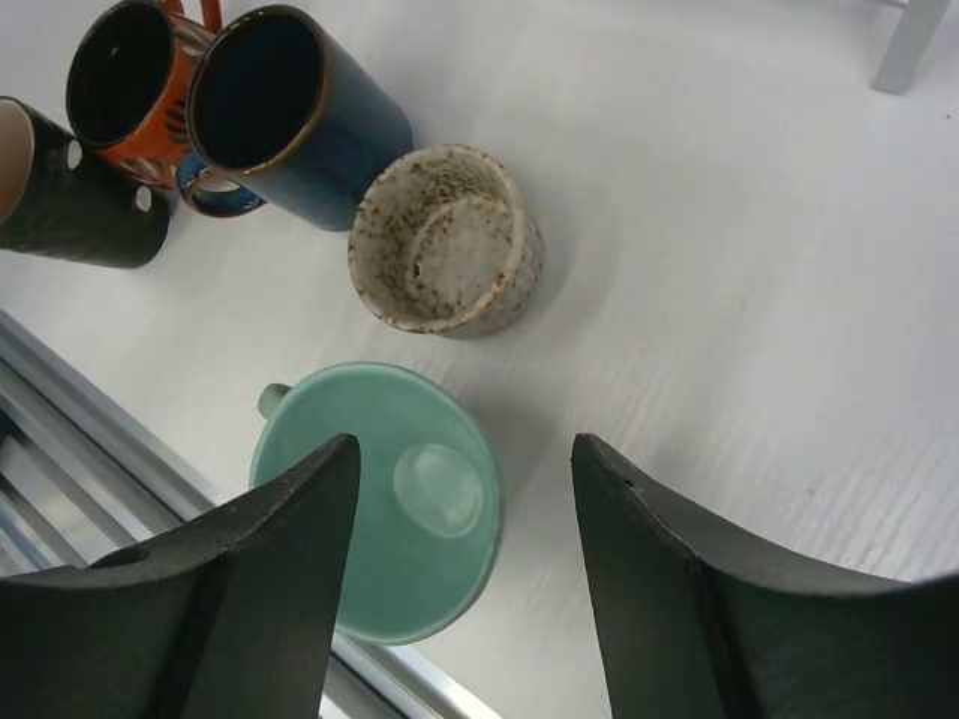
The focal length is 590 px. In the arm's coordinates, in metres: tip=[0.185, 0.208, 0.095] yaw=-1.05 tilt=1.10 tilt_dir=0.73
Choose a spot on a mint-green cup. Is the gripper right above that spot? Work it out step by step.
Mint-green cup: at (412, 556)
Spot straight below the gripper: (552, 455)
Gap right in the image ≈ -0.046 m
Gap up in the image ≈ -0.037 m
Image right, in the arm's axes = (cos(yaw), sin(yaw)) = (cos(-1.05), sin(-1.05)) = (0.498, -0.867)
Image up, in the arm's axes = (-sin(yaw), cos(yaw)) = (0.867, 0.498)
Move = gap right × image right + gap up × image up = -0.046 × (0.498, -0.867) + (-0.037) × (0.867, 0.498) = (-0.055, 0.021) m
Goal = tip + move = (0.185, 0.208) + (-0.055, 0.021) = (0.130, 0.229) m
Length of the move = √((-0.055)² + 0.021²) = 0.059 m
Lined up (within 0.02 m)? 0.059 ≥ 0.02, so no
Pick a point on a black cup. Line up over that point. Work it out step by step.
Black cup: at (68, 196)
Spot straight below the gripper: (552, 455)
Gap right in the image ≈ -0.209 m
Gap up in the image ≈ 0.116 m
Image right, in the arm's axes = (cos(yaw), sin(yaw)) = (cos(-1.05), sin(-1.05)) = (0.498, -0.867)
Image up, in the arm's axes = (-sin(yaw), cos(yaw)) = (0.867, 0.498)
Move = gap right × image right + gap up × image up = -0.209 × (0.498, -0.867) + 0.116 × (0.867, 0.498) = (-0.004, 0.239) m
Goal = tip + move = (0.185, 0.208) + (-0.004, 0.239) = (0.181, 0.447) m
Length of the move = √((-0.004)² + 0.239²) = 0.239 m
Lined up before the move (within 0.02 m)? 0.239 ≥ 0.02, so no
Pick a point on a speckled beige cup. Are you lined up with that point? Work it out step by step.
Speckled beige cup: at (445, 241)
Spot straight below the gripper: (552, 455)
Gap right in the image ≈ -0.042 m
Gap up in the image ≈ 0.090 m
Image right, in the arm's axes = (cos(yaw), sin(yaw)) = (cos(-1.05), sin(-1.05)) = (0.498, -0.867)
Image up, in the arm's axes = (-sin(yaw), cos(yaw)) = (0.867, 0.498)
Move = gap right × image right + gap up × image up = -0.042 × (0.498, -0.867) + 0.090 × (0.867, 0.498) = (0.057, 0.081) m
Goal = tip + move = (0.185, 0.208) + (0.057, 0.081) = (0.242, 0.289) m
Length of the move = √(0.057² + 0.081²) = 0.099 m
Lined up (within 0.02 m)? 0.099 ≥ 0.02, so no
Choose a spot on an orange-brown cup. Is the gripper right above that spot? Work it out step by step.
Orange-brown cup: at (128, 77)
Spot straight below the gripper: (552, 455)
Gap right in the image ≈ -0.205 m
Gap up in the image ≈ 0.190 m
Image right, in the arm's axes = (cos(yaw), sin(yaw)) = (cos(-1.05), sin(-1.05)) = (0.498, -0.867)
Image up, in the arm's axes = (-sin(yaw), cos(yaw)) = (0.867, 0.498)
Move = gap right × image right + gap up × image up = -0.205 × (0.498, -0.867) + 0.190 × (0.867, 0.498) = (0.063, 0.272) m
Goal = tip + move = (0.185, 0.208) + (0.063, 0.272) = (0.248, 0.480) m
Length of the move = √(0.063² + 0.272²) = 0.279 m
Lined up (within 0.02 m)? 0.279 ≥ 0.02, so no
